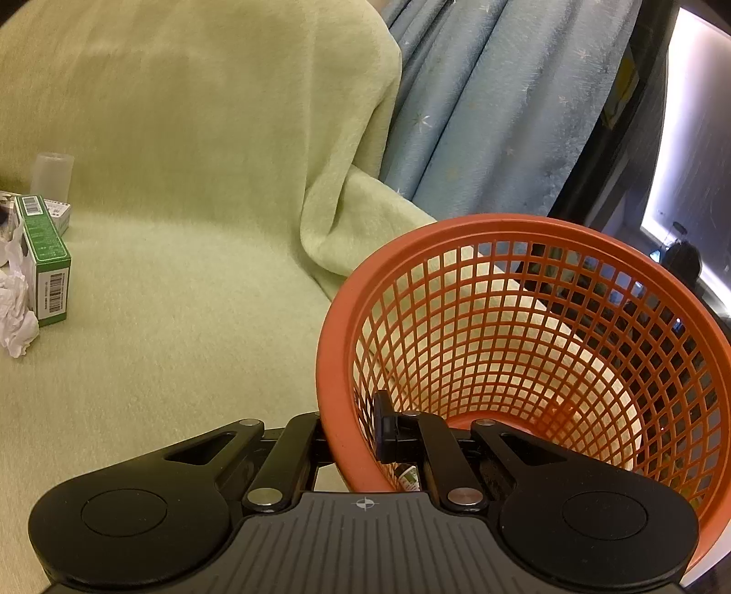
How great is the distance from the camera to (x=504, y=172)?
0.380 metres

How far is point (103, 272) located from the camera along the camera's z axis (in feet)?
0.755

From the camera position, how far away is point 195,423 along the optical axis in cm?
19.0

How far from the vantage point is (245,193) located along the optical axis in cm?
39.2

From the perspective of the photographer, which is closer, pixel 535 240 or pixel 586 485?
pixel 586 485

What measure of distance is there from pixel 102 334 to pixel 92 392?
54mm

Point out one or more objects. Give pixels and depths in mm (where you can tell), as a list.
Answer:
- basket (503,224): 152 mm
- blue curtain (480,114): 363 mm
- green box (46,256)

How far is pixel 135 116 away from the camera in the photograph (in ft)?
0.783

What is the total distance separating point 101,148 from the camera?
0.767 feet

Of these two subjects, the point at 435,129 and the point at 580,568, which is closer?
the point at 580,568

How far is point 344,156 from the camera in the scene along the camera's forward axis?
0.411m

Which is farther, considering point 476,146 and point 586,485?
point 476,146

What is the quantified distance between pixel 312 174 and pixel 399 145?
0.135 m

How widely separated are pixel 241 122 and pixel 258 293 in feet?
0.657

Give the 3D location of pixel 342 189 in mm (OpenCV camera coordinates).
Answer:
(-38, -165, 435)

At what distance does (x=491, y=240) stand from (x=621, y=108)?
57.5 cm

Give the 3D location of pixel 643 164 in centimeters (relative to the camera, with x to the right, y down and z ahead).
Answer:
(58.3, -31.7, 49.7)

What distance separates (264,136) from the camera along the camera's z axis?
1.157ft
